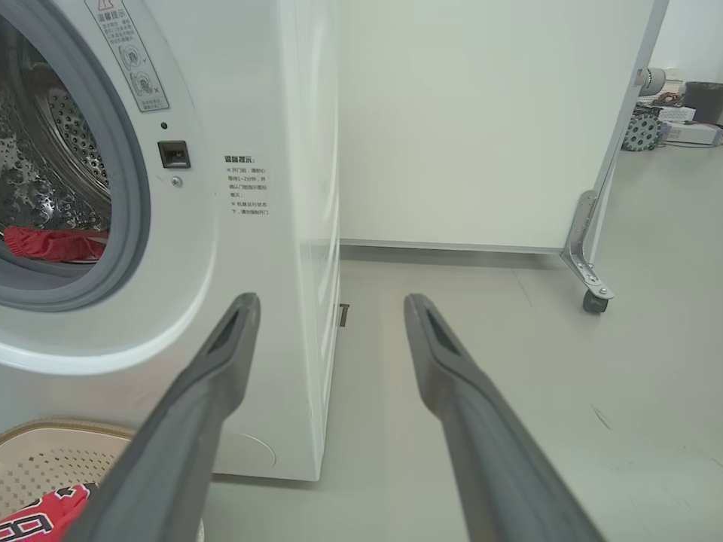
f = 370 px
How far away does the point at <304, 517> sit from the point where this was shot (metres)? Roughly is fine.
Around 0.46 metres.
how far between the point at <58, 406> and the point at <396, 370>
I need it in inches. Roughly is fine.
21 inches
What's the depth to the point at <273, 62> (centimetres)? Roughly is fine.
24 centimetres or so.
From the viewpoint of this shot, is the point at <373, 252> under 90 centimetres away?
no
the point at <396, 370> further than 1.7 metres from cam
no
